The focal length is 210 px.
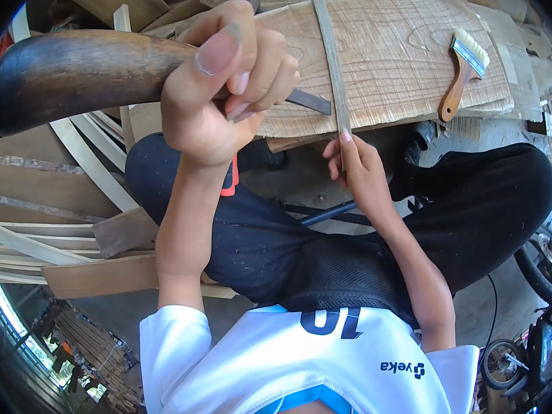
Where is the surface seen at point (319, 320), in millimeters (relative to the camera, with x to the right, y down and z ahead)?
(51, 135, 225)

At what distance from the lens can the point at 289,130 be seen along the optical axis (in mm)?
279

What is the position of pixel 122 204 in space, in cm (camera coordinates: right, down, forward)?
(-53.7, -1.0, 60.4)

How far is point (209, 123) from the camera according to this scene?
0.098 metres

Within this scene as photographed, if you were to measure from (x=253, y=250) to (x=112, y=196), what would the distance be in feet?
1.892

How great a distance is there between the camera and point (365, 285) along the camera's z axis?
0.265m

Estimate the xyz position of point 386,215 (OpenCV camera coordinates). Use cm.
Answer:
(13.3, 1.0, 23.2)

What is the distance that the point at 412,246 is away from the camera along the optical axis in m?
0.229

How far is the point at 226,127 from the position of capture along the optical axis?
0.379 feet

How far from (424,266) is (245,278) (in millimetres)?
274

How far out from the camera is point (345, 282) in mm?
273

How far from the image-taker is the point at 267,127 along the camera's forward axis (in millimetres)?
282

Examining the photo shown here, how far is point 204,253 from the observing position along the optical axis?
0.913 feet

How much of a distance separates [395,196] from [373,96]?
364 mm

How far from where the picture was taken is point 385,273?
1.004 ft
